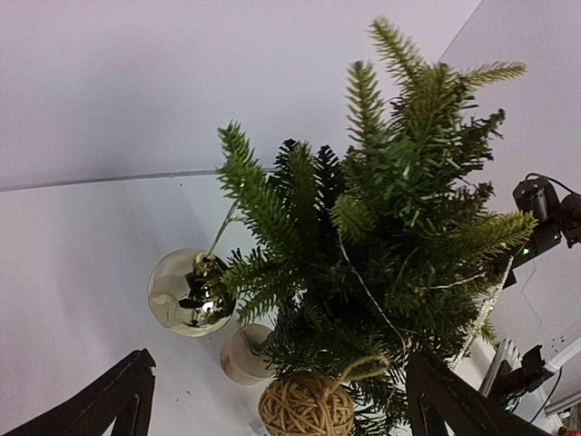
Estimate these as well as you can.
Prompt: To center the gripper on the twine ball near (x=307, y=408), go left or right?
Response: right

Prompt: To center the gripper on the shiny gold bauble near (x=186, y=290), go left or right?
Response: left

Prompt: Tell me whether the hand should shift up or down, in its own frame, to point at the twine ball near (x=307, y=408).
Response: down

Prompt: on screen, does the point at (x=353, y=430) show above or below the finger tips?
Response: below

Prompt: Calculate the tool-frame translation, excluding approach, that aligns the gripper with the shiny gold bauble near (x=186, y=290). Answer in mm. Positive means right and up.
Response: [-55, -24]

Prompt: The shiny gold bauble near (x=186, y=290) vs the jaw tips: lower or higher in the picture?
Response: higher

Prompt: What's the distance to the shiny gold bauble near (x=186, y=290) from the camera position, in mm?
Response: 168

